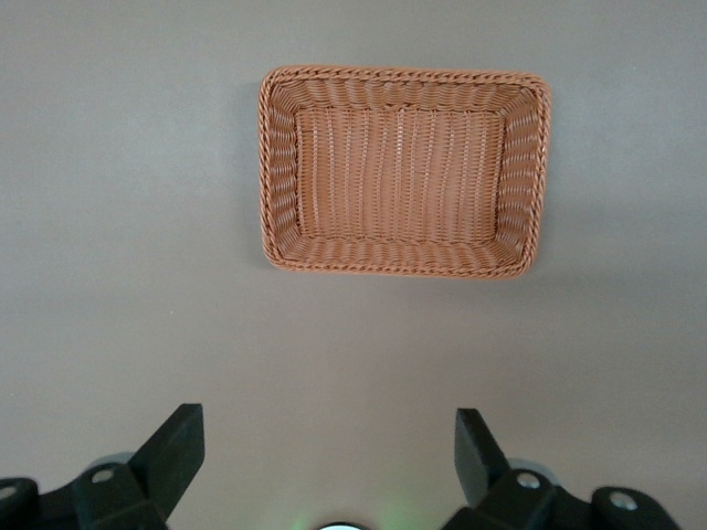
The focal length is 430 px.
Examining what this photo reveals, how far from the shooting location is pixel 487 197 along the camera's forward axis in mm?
576

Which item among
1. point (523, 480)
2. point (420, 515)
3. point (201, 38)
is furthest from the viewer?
point (420, 515)

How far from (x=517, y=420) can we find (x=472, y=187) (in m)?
0.363

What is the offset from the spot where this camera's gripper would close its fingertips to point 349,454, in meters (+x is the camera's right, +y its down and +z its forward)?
(-0.001, 0.230, 0.510)

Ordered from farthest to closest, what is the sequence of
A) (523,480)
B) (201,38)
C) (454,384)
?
(454,384) > (201,38) > (523,480)

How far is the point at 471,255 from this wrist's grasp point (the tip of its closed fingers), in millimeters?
449

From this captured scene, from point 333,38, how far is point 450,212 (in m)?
0.272

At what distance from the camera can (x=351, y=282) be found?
0.613m

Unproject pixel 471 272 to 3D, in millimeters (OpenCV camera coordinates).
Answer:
(145, 3, 545)

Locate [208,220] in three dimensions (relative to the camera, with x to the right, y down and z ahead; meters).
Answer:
(-0.208, -0.069, 0.598)

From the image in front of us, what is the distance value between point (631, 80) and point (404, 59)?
0.293m

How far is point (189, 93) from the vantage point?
56.1 cm

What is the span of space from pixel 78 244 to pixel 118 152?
0.482ft

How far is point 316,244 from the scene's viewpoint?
0.588 metres

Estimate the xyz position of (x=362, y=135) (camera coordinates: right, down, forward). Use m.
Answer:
(0.008, -0.178, 0.565)

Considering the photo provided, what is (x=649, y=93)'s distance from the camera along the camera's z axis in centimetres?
55.0

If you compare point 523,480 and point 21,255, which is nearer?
point 523,480

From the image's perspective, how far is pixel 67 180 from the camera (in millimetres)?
589

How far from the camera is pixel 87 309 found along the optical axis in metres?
0.631

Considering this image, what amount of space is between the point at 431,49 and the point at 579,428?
23.40 inches

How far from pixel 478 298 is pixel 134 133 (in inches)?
20.79

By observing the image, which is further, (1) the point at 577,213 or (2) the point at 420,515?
(2) the point at 420,515

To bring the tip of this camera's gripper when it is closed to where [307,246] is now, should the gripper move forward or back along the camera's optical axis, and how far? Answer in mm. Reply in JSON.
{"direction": "forward", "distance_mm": 418}

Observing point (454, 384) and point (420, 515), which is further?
point (420, 515)

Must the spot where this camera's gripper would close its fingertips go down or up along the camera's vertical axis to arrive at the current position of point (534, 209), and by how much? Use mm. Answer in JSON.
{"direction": "up", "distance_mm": 136}

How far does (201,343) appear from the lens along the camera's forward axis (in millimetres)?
639

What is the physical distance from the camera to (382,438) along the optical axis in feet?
2.190
